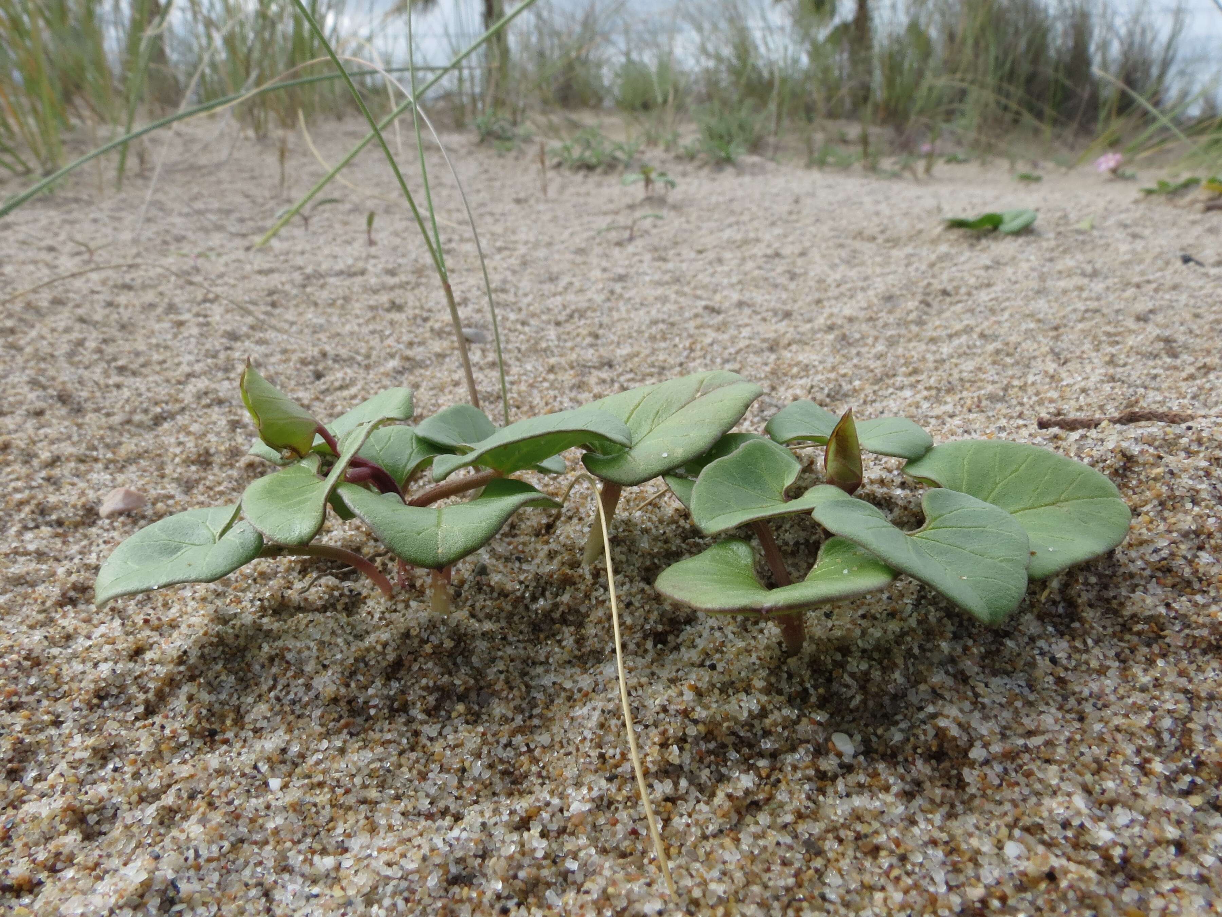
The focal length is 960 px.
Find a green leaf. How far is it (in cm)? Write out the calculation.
Position in the image: (747, 592)
Edges: (654, 585), (893, 575)
Apparent span = sqrt((893 - 654)^2 + (585 - 575)^2) = 239 px
Actual span: about 2.9 cm
Distance = focal length * actual span / apparent span = 960 * 2.9 / 239 = 11.6 cm
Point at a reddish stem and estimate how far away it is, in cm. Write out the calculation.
Position in the image: (781, 580)
Edges: (761, 521), (798, 652)
Apparent span = sqrt((798 - 761)^2 + (652 - 521)^2) = 136 px
Actual span: about 1.9 cm
Distance = focal length * actual span / apparent span = 960 * 1.9 / 136 = 13.4 cm
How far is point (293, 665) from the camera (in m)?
0.140
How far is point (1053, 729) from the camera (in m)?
0.120
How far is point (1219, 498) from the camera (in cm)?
14.5
